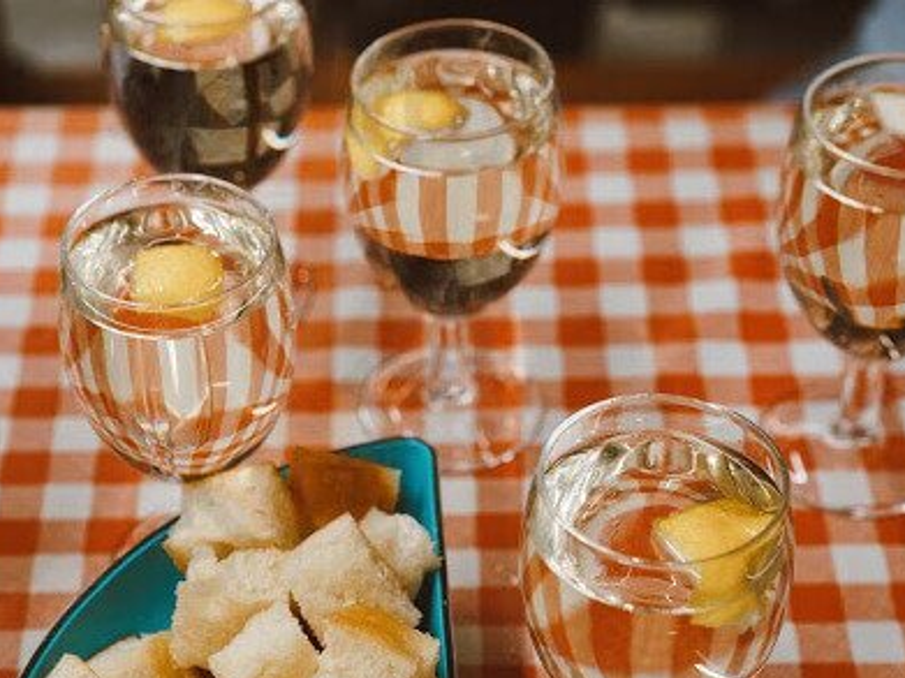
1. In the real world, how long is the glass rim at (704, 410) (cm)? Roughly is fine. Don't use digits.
Six centimetres.
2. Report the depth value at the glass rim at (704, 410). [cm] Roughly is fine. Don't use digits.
Seventy-seven centimetres.
